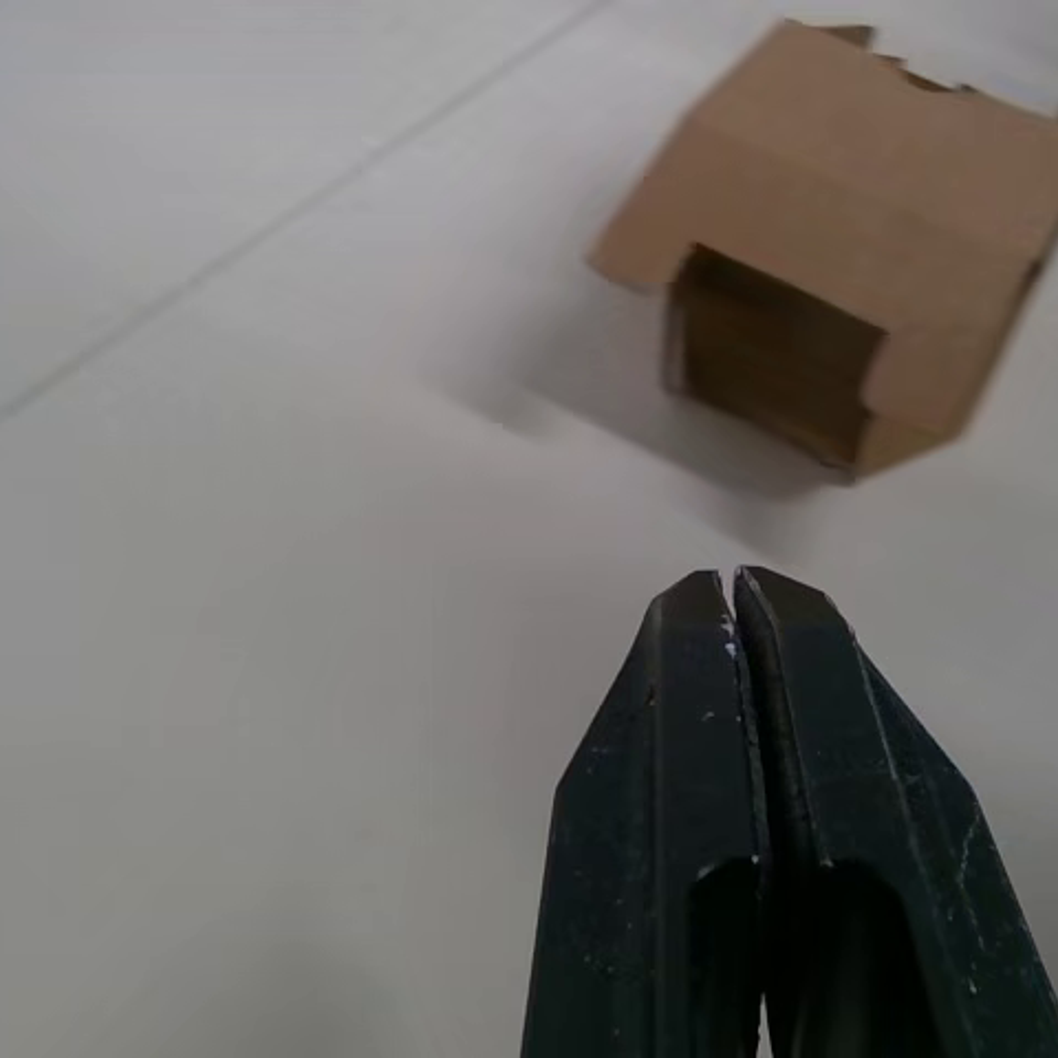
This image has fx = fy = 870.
grip width for the box:
10 cm.
